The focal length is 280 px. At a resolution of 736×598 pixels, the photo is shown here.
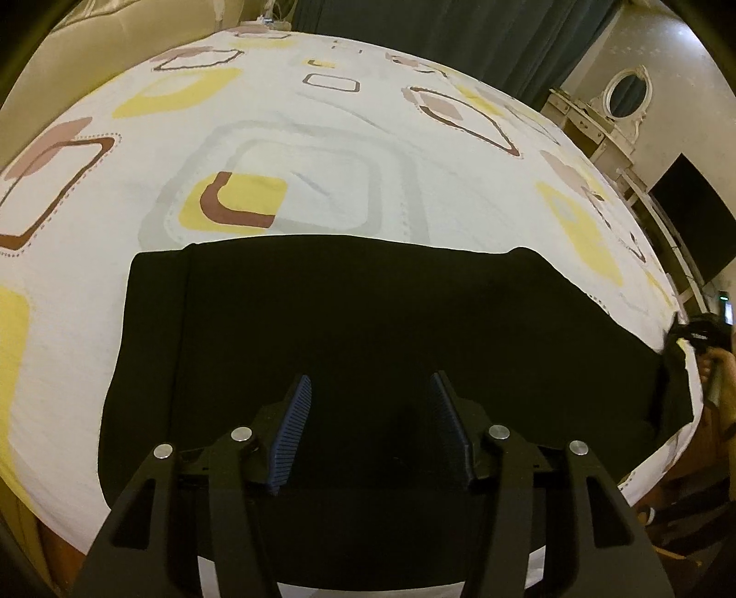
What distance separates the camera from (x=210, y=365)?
12.4 centimetres

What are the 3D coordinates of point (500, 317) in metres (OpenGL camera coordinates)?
(0.095, -0.009, -0.194)

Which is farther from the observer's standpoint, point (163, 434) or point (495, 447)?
point (163, 434)

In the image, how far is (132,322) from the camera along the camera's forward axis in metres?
0.116

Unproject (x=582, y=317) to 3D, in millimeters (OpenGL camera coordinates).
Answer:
(208, -12, -223)

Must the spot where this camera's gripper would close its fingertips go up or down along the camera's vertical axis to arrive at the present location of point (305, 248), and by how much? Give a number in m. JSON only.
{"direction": "up", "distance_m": 0.070}

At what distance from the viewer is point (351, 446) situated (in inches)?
4.87

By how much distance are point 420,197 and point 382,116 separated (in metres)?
0.202

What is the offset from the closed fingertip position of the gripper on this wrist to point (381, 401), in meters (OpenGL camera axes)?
(0.005, -0.015, -0.010)

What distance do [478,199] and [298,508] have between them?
0.325m

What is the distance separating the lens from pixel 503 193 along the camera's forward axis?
12.78 inches

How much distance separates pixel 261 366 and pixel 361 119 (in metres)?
0.350

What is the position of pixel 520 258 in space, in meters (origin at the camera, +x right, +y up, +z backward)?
(0.139, 0.044, -0.236)

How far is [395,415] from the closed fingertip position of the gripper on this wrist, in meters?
0.026

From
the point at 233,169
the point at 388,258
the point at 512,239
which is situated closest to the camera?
the point at 388,258

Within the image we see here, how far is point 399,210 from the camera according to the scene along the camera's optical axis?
0.782 ft

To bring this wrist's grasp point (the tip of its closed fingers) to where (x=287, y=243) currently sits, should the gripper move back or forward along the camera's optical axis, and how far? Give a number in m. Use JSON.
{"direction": "forward", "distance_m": 0.037}

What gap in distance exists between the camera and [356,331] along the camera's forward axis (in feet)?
0.516

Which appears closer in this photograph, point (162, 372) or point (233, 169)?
point (162, 372)

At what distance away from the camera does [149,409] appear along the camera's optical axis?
0.328ft

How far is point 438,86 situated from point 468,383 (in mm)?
799

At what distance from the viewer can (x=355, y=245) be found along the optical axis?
0.184m

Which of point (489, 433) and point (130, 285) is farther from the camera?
point (130, 285)

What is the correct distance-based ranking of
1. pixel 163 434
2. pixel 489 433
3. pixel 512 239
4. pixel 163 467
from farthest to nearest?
pixel 512 239 → pixel 163 434 → pixel 489 433 → pixel 163 467

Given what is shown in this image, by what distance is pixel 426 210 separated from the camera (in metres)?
0.251

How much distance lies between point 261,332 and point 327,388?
46mm

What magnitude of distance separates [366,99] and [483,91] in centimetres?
81.3
